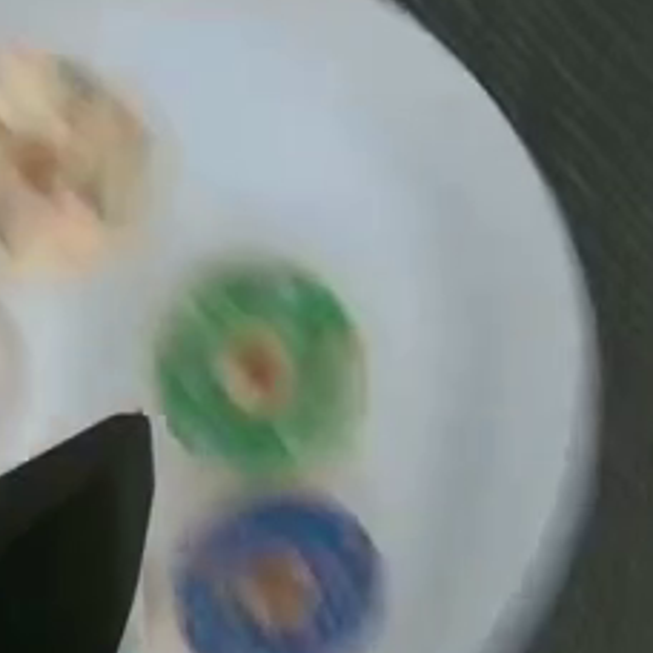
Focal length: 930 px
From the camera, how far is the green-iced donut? approx. 19.3cm
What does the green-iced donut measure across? approx. 4.2cm
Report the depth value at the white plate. approx. 21.2cm
